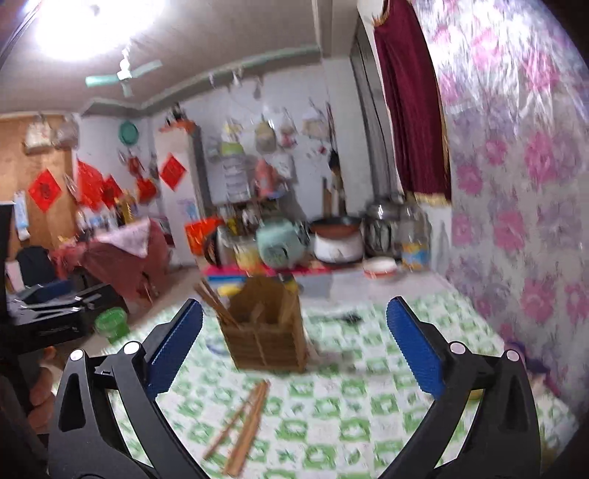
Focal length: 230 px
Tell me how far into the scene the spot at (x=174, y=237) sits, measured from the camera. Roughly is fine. 2.6 m.
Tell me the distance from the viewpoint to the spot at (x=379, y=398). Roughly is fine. 0.3 m.
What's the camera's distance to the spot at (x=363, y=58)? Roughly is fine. 1.9 m.
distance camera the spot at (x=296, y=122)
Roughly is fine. 2.3 m.
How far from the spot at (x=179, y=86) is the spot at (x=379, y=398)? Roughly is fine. 3.0 m.
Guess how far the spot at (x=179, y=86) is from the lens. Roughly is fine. 2.0 m.
